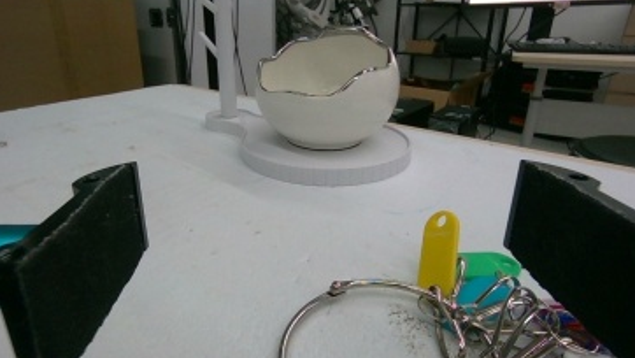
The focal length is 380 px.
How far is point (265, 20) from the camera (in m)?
2.291
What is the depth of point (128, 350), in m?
0.163
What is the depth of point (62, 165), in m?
0.364
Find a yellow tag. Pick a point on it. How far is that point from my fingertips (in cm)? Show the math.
Where the fingertips would meet: pixel (313, 183), depth ≈ 11.2 cm
Yellow tag: pixel (437, 267), depth ≈ 18.7 cm
Ahead = object depth - fingertip depth = 18.7 - 11.2 = 7.5 cm
Right of the fingertips ≈ 6.7 cm
Down from the fingertips ≈ 4.6 cm
Distance = sqrt(ahead^2 + right^2 + down^2) = sqrt(7.5^2 + 6.7^2 + 4.6^2) = 11.1 cm
